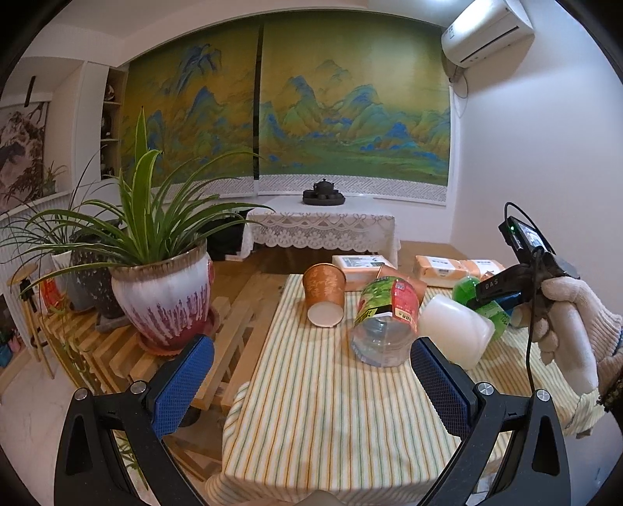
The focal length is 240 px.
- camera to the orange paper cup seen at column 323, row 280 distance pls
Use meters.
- 0.365 meters
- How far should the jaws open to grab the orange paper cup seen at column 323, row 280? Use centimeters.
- 5.8 centimeters
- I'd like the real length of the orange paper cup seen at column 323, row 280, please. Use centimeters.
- 10.4 centimeters
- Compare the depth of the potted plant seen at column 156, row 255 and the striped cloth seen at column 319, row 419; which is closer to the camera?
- the striped cloth
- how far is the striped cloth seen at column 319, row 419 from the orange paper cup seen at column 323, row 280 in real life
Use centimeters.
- 20.7 centimeters
